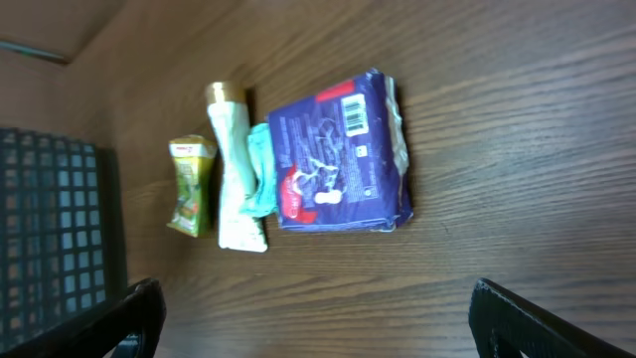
Operator: Bucketing x into two bins where bin 0 is the left half, which does the green packet at column 193, row 149 fall in, column 0 or column 1?
Robot: column 0
Operator: Suppose the frame gets spun around a half turn. Would the purple pack then be to the right or left of the green packet at column 193, row 149?
Robot: left
